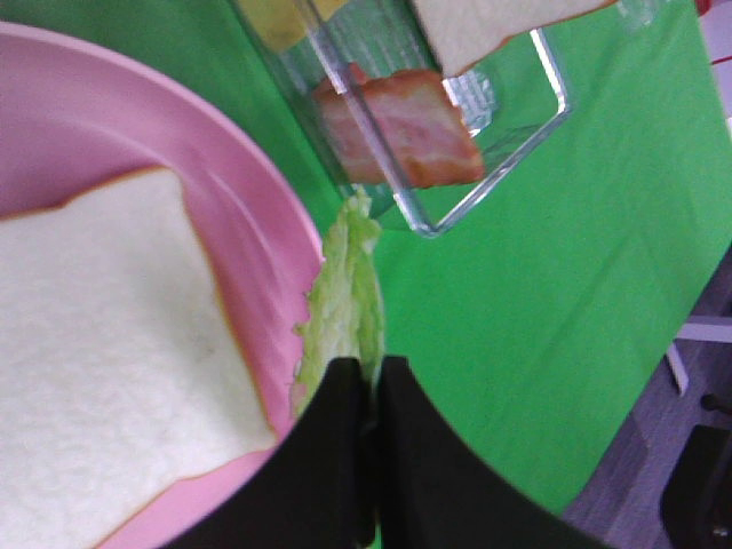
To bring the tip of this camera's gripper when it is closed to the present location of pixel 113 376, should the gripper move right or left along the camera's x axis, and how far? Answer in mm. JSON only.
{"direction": "left", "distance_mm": 75}

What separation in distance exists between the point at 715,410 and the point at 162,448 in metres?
2.57

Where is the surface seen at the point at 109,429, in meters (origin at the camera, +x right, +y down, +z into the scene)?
(-0.076, 0.054, 0.170)

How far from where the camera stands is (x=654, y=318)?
17.22 inches

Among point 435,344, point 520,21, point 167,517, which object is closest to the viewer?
point 167,517

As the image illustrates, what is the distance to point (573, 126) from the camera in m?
0.39

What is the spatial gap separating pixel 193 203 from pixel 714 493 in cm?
42.7

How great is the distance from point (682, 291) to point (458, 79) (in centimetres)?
29.0

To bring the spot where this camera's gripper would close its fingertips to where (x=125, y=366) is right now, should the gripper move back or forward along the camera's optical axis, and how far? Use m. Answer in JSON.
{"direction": "forward", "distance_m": 0.053}

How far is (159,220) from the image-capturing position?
0.19 meters

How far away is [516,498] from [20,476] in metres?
0.15

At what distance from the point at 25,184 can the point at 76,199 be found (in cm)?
1.9

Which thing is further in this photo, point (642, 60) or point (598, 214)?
point (642, 60)

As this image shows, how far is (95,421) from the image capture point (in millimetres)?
168

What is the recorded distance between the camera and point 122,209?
180 mm

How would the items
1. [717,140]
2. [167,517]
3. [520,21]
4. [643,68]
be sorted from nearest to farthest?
[167,517] → [520,21] → [643,68] → [717,140]

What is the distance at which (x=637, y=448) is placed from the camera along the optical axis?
73.33 inches

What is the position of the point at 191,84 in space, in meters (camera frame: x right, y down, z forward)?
(-0.067, -0.065, 0.222)

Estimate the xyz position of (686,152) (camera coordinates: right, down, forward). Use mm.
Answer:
(277, -83, 490)

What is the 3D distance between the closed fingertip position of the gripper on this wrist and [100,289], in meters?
0.10

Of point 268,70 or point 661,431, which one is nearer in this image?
point 268,70

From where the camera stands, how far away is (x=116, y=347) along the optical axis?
172 mm

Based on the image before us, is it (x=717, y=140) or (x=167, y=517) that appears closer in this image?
(x=167, y=517)

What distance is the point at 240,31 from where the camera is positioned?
0.775 feet

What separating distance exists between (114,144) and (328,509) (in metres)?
0.16

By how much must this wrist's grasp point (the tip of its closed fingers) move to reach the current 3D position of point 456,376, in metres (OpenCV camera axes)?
(0.050, 0.036, 0.181)

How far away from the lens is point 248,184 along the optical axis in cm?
20.7
